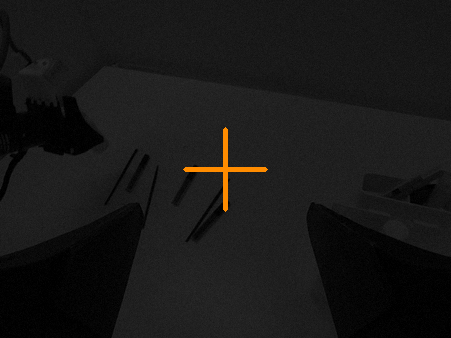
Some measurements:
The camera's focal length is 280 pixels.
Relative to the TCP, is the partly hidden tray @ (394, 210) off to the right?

yes

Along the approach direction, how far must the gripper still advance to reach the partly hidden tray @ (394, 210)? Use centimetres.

12.9 centimetres

